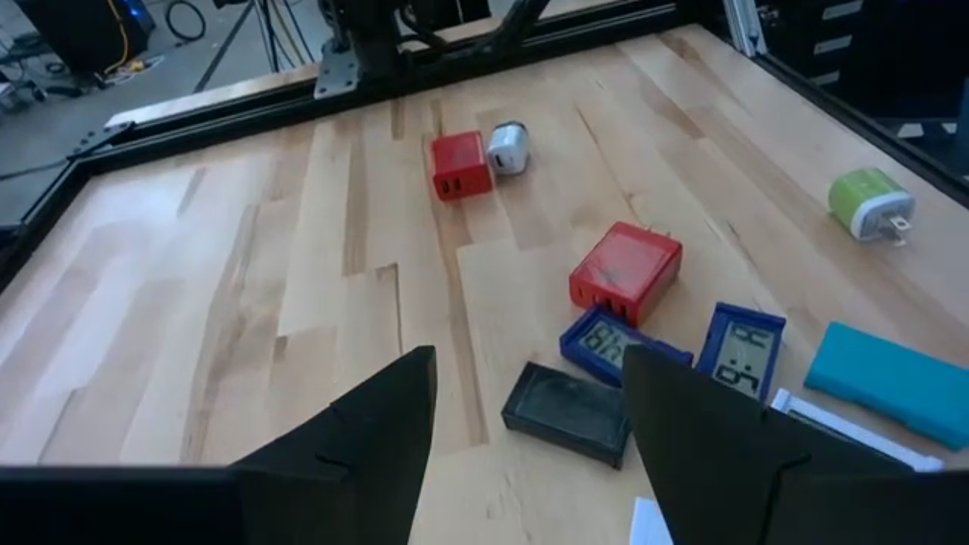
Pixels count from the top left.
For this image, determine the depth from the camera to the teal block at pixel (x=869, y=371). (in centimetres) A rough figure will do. 23 centimetres
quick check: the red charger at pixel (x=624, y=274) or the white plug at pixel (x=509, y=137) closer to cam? the red charger
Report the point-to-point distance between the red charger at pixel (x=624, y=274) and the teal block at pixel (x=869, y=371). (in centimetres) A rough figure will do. 12 centimetres
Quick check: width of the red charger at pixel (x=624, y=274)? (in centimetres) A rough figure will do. 5 centimetres
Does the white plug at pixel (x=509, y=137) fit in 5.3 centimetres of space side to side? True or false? true
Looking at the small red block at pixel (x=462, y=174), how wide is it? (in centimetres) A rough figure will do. 4 centimetres
